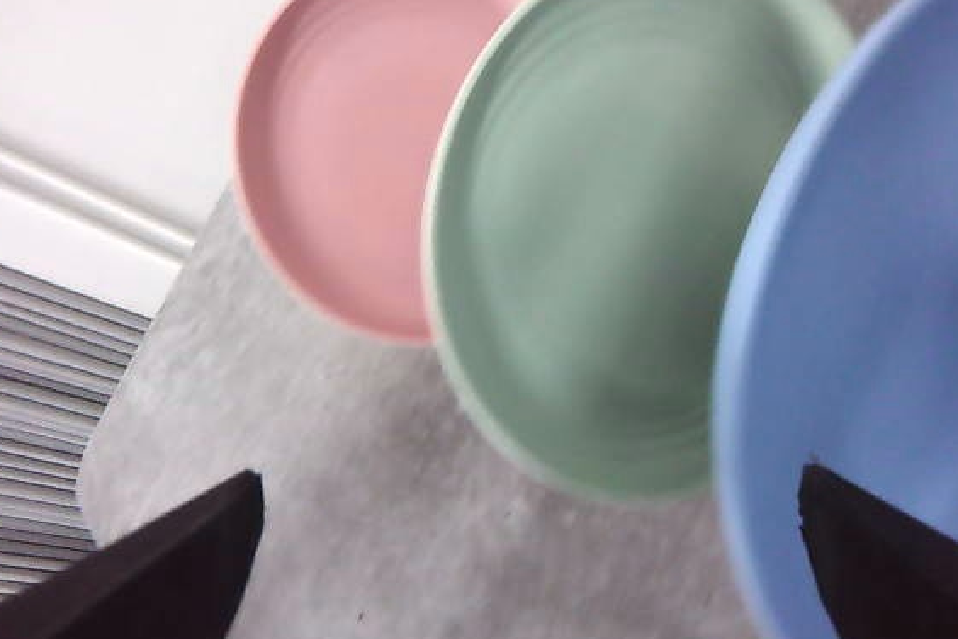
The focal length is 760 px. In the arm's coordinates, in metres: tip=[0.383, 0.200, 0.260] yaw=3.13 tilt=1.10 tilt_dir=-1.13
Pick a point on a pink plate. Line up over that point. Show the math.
Pink plate: at (357, 72)
Where the gripper would land: (724, 566)
Offset right in the picture ≈ -0.166 m
Offset up in the picture ≈ 0.270 m
Picture right, in the arm's axes = (cos(yaw), sin(yaw)) = (cos(3.13), sin(3.13)) = (-1.000, 0.012)
Picture up, in the arm's axes = (-sin(yaw), cos(yaw)) = (-0.012, -1.000)
Move = offset right × picture right + offset up × picture up = -0.166 × (-1.000, 0.012) + 0.270 × (-0.012, -1.000) = (0.163, -0.272) m
New position = tip + move = (0.383, 0.200) + (0.163, -0.272) = (0.546, -0.072) m
Length of the move = √(0.163² + (-0.272)²) = 0.317 m
Already lined up (within 0.02 m)? 0.317 ≥ 0.02, so no
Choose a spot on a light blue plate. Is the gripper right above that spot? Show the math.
Light blue plate: at (889, 349)
Where the gripper would land: (724, 566)
Offset right in the picture ≈ 0.035 m
Offset up in the picture ≈ 0.055 m
Picture right, in the arm's axes = (cos(yaw), sin(yaw)) = (cos(3.13), sin(3.13)) = (-1.000, 0.012)
Picture up, in the arm's axes = (-sin(yaw), cos(yaw)) = (-0.012, -1.000)
Move = offset right × picture right + offset up × picture up = 0.035 × (-1.000, 0.012) + 0.055 × (-0.012, -1.000) = (-0.036, -0.055) m
New position = tip + move = (0.383, 0.200) + (-0.036, -0.055) = (0.347, 0.145) m
Length of the move = √((-0.036)² + (-0.055)²) = 0.066 m
Lined up (within 0.02 m)? 0.066 ≥ 0.02, so no
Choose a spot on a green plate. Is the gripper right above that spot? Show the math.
Green plate: at (625, 114)
Where the gripper would land: (724, 566)
Offset right in the picture ≈ -0.026 m
Offset up in the picture ≈ 0.166 m
Picture right, in the arm's axes = (cos(yaw), sin(yaw)) = (cos(3.13), sin(3.13)) = (-1.000, 0.012)
Picture up, in the arm's axes = (-sin(yaw), cos(yaw)) = (-0.012, -1.000)
Move = offset right × picture right + offset up × picture up = -0.026 × (-1.000, 0.012) + 0.166 × (-0.012, -1.000) = (0.024, -0.166) m
New position = tip + move = (0.383, 0.200) + (0.024, -0.166) = (0.407, 0.034) m
Length of the move = √(0.024² + (-0.166)²) = 0.168 m
Lined up (within 0.02 m)? 0.168 ≥ 0.02, so no
